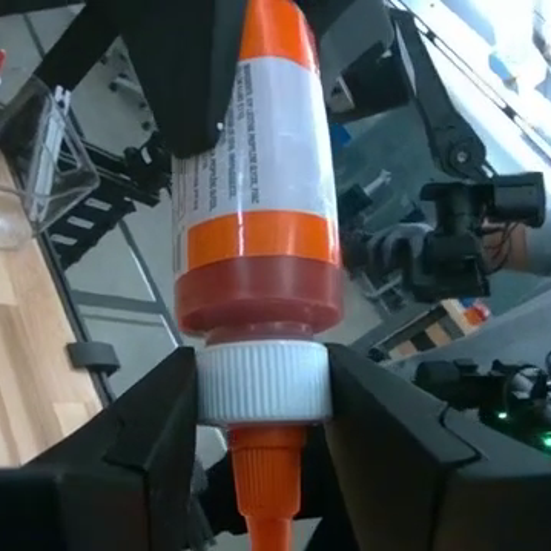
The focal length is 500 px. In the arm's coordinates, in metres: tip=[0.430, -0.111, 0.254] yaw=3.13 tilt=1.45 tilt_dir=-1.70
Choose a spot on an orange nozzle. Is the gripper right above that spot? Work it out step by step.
Orange nozzle: at (264, 479)
Spot straight below the gripper: (263, 368)
Offset right in the image ≈ 0.003 m
Offset up in the image ≈ -0.024 m
Image right, in the arm's axes = (cos(yaw), sin(yaw)) = (cos(3.13), sin(3.13)) = (-1.000, 0.012)
Image up, in the arm's axes = (-sin(yaw), cos(yaw)) = (-0.012, -1.000)
Move = offset right × image right + offset up × image up = 0.003 × (-1.000, 0.012) + (-0.024) × (-0.012, -1.000) = (-0.003, 0.024) m
New position = tip + move = (0.430, -0.111) + (-0.003, 0.024) = (0.427, -0.087) m
Length of the move = √((-0.003)² + 0.024²) = 0.024 m
Lined up (within 0.02 m)? 0.024 ≥ 0.02, so no
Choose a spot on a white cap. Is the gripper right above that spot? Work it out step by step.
White cap: at (258, 381)
Spot straight below the gripper: (263, 368)
Offset right in the image ≈ -0.009 m
Offset up in the image ≈ -0.016 m
Image right, in the arm's axes = (cos(yaw), sin(yaw)) = (cos(3.13), sin(3.13)) = (-1.000, 0.012)
Image up, in the arm's axes = (-sin(yaw), cos(yaw)) = (-0.012, -1.000)
Move = offset right × image right + offset up × image up = -0.009 × (-1.000, 0.012) + (-0.016) × (-0.012, -1.000) = (0.009, 0.016) m
New position = tip + move = (0.430, -0.111) + (0.009, 0.016) = (0.439, -0.095) m
Length of the move = √(0.009² + 0.016²) = 0.018 m
Lined up (within 0.02 m)? 0.018 < 0.02, so yes
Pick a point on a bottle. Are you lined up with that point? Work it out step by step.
Bottle: at (252, 169)
Spot straight below the gripper: (263, 368)
Offset right in the image ≈ -0.030 m
Offset up in the image ≈ 0.013 m
Image right, in the arm's axes = (cos(yaw), sin(yaw)) = (cos(3.13), sin(3.13)) = (-1.000, 0.012)
Image up, in the arm's axes = (-sin(yaw), cos(yaw)) = (-0.012, -1.000)
Move = offset right × image right + offset up × image up = -0.030 × (-1.000, 0.012) + 0.013 × (-0.012, -1.000) = (0.030, -0.013) m
New position = tip + move = (0.430, -0.111) + (0.030, -0.013) = (0.460, -0.124) m
Length of the move = √(0.030² + (-0.013)²) = 0.033 m
Lined up (within 0.02 m)? 0.033 ≥ 0.02, so no
